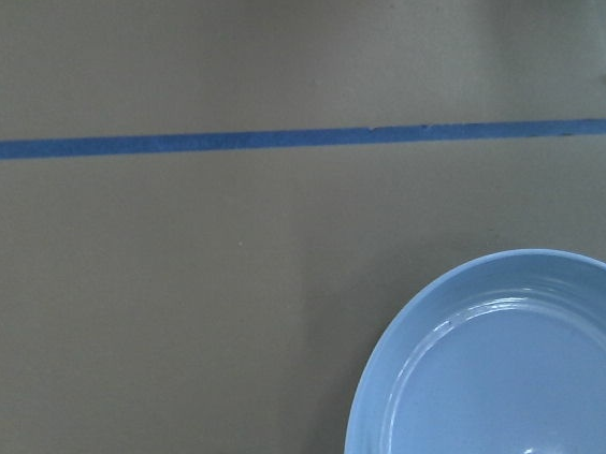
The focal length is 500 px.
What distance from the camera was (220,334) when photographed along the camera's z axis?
9.56 inches

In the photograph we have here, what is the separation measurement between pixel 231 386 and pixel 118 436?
0.180 ft

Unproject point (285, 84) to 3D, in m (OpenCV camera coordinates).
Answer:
(-0.010, -0.079, 0.276)

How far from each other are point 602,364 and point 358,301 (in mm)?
126

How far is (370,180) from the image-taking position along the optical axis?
0.272 m

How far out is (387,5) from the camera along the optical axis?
0.297 metres

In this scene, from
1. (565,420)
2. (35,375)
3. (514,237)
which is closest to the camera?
(35,375)

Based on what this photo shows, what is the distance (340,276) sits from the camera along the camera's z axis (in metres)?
0.259

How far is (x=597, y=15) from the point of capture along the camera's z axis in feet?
1.058

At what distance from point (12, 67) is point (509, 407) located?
30.3 cm

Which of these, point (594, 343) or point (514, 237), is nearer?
point (594, 343)

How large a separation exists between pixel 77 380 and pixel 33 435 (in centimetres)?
2.9

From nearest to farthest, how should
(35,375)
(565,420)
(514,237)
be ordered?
1. (35,375)
2. (565,420)
3. (514,237)

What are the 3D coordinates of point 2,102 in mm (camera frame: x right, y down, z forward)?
(-152, -63, 247)

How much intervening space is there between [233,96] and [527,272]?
17.5 cm

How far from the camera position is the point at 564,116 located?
302mm

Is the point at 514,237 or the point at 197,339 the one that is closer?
the point at 197,339

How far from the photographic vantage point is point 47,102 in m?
0.251

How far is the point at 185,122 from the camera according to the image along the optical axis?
261mm

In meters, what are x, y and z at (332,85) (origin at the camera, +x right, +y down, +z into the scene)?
(0.017, -0.080, 0.280)

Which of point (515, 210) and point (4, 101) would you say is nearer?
point (4, 101)

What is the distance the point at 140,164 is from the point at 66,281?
68 mm

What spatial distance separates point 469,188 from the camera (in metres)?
0.281
